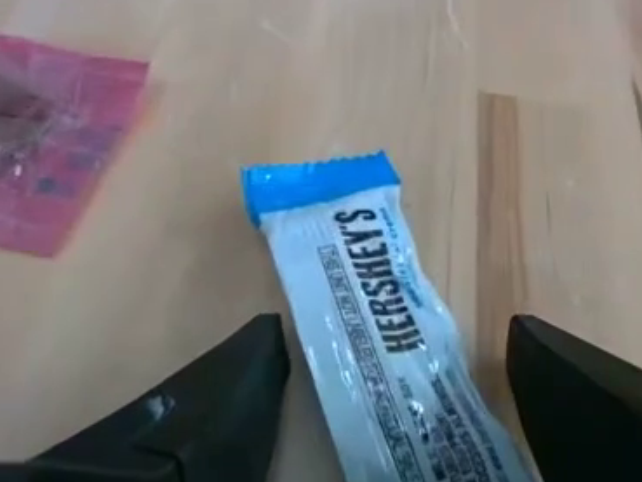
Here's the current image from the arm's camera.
[request] please estimate depth for point (140, 49)
[reply] 15.4 cm
[request] whats closer to the camera point (32, 80) or point (199, 263)
[reply] point (199, 263)
[request] point (91, 213) further from lens than point (428, 453)
[reply] yes
[request] Estimate depth: point (126, 265).
[reply] 12.0 cm
[request] Length of the straight line joining point (126, 265) and point (32, 80)?
[reply] 6.1 cm
